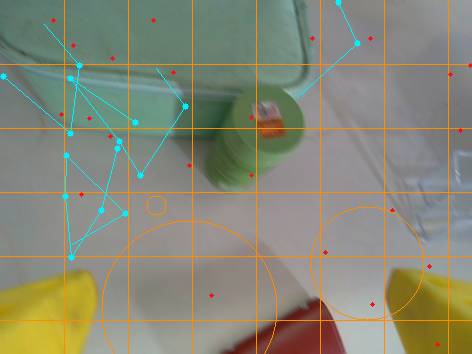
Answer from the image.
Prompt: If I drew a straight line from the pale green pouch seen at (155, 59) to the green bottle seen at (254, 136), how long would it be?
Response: Around 8.5 cm.

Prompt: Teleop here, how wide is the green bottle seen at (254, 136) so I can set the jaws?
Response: I'd put it at 4.5 cm.

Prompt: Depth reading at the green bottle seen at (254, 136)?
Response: Roughly 17.6 cm.

